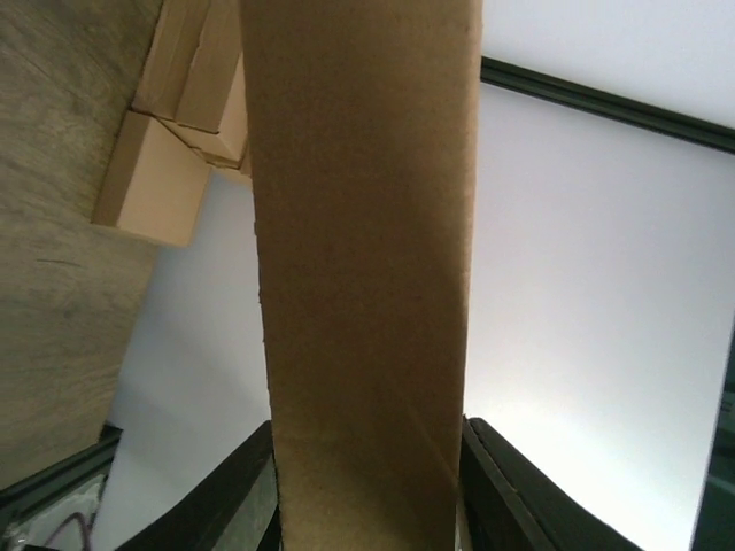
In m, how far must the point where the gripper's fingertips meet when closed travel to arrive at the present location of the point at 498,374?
0.683

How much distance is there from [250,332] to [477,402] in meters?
0.383

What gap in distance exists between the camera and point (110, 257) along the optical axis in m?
0.555

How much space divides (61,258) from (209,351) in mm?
295

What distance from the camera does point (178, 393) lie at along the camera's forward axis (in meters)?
0.716

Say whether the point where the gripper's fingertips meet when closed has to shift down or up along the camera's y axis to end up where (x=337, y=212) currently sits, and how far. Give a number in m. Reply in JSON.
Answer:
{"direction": "up", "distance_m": 0.044}

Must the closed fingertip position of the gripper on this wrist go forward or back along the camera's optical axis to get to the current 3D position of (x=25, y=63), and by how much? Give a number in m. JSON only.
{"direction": "forward", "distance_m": 0.268}

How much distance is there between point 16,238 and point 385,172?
469mm

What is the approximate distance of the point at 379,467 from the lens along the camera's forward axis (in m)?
0.075

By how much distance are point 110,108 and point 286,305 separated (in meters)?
0.525

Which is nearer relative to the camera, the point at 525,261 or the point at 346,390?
the point at 346,390

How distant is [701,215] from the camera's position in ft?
2.496

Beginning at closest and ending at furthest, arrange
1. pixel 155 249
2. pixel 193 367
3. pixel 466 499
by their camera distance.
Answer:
pixel 466 499, pixel 155 249, pixel 193 367

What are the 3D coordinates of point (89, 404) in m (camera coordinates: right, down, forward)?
(-0.382, 0.169, 0.600)

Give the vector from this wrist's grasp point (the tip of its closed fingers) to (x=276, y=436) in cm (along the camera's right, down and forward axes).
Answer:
(-1.7, -0.8, -2.0)

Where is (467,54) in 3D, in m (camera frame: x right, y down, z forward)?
(0.013, -0.030, 0.060)

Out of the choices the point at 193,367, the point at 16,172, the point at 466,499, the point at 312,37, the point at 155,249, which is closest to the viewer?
the point at 312,37

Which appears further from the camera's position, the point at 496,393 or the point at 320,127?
the point at 496,393

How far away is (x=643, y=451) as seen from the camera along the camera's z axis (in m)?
0.730

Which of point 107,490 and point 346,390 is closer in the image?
point 346,390

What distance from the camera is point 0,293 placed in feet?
1.319

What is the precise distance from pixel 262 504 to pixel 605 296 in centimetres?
78.9

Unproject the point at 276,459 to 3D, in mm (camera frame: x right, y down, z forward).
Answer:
(-17, 32, 79)

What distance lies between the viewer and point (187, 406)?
0.716 metres

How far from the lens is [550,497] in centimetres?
5.9

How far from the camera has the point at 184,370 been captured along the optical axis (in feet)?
2.355
